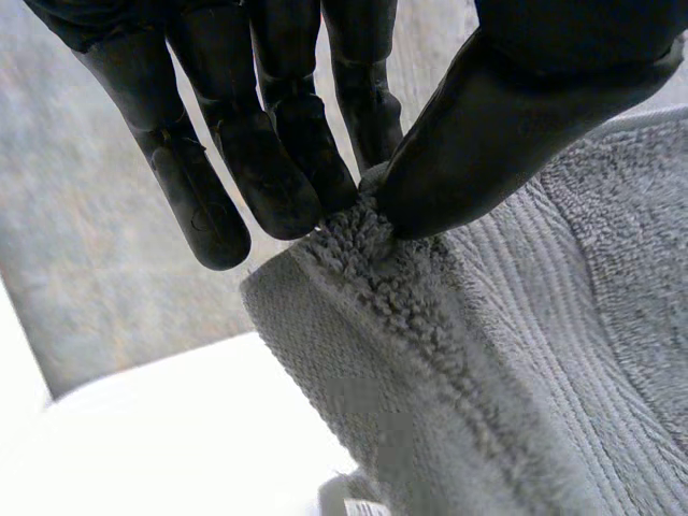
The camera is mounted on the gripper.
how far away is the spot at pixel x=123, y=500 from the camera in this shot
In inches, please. The camera is separated from the spot at pixel x=123, y=500 by 12.1 inches.
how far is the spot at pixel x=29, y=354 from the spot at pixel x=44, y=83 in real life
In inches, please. The direct distance between the spot at pixel x=44, y=83 and the spot at pixel x=29, y=354 works out to 12.6 inches.
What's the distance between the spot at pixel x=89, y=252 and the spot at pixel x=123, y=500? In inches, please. The segment joining the spot at pixel x=89, y=252 and the spot at pixel x=123, y=500 has a length of 12.8 inches.
